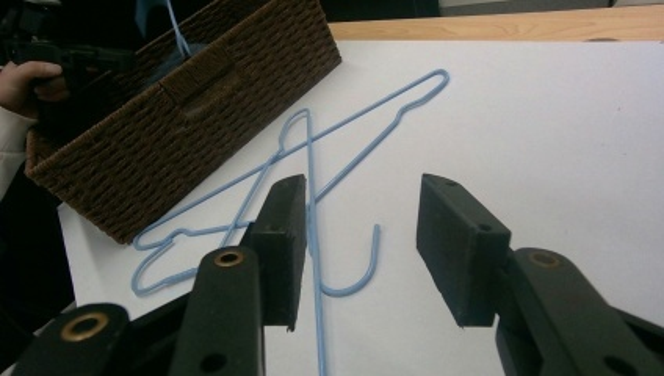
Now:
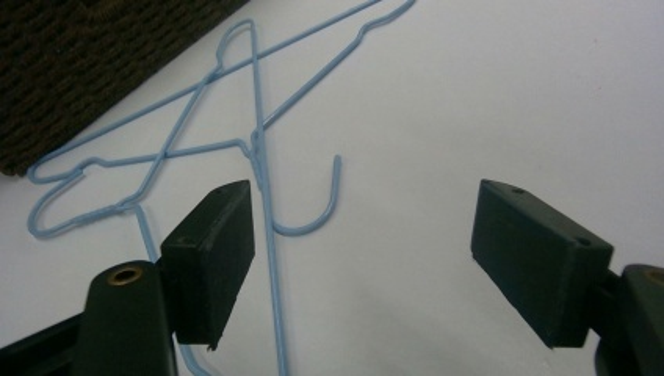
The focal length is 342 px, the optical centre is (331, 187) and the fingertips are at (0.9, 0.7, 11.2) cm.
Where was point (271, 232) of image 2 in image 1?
[319, 293]
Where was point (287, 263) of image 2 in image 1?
[332, 322]
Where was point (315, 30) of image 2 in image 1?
[361, 114]
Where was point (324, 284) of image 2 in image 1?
[364, 342]
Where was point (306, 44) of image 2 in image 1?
[352, 127]
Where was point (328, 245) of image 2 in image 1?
[366, 306]
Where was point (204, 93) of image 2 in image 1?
[268, 172]
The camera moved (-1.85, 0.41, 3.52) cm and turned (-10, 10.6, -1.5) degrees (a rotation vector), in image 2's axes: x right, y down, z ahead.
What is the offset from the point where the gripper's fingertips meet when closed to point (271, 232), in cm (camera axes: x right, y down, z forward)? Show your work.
Match in image 1: (319, 293)
Lens distortion: small
Without the rotation = (319, 293) rotated by (10, -10.6, 1.5) degrees = (254, 231)
Parallax in x = 254 − 271 = -17 px
Pixels from centre = 254 − 331 = -77 px
Depth = (focal length × move right − pixels from centre × move ahead) / parallax = (342 × (-1.85) − (-77) × 3.52) / (-17) = (-632.7 − (-271.04)) / (-17) = -361.66 / (-17) = 21.3 cm
Right of the camera = (x − centre x) × depth / focal length = (271 − 331) × 21.3 / 342 = -3.7 cm
Down from the camera = (y − centre y) × depth / focal length = (232 − 187) × 21.3 / 342 = 2.8 cm
From the fingertips = (right, down, depth) − fingertips = (-3.7, 2.8, 21.3) − (0.9, 0.7, 11.2) = (-4.6, 2.1, 10.1) cm
If I closed now, would that point be between the fingertips? no
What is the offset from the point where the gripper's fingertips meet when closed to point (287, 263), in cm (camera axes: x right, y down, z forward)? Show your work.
Match in image 1: (332, 322)
Lens distortion: small
Without the rotation = (332, 322) rotated by (10, -10.6, 1.5) degrees = (267, 258)
Parallax in x = 267 − 287 = -20 px
Pixels from centre = 267 − 331 = -64 px
Depth = (focal length × move right − pixels from centre × move ahead) / parallax = (342 × (-1.85) − (-64) × 3.52) / (-20) = (-632.7 − (-225.28)) / (-20) = -407.42 / (-20) = 20.4 cm
Right of the camera = (x − centre x) × depth / focal length = (287 − 331) × 20.4 / 342 = -2.6 cm
Down from the camera = (y − centre y) × depth / focal length = (263 − 187) × 20.4 / 342 = 4.5 cm
From the fingertips = (right, down, depth) − fingertips = (-2.6, 4.5, 20.4) − (0.9, 0.7, 11.2) = (-3.5, 3.8, 9.2) cm
If I closed now, would that point be between the fingertips? no
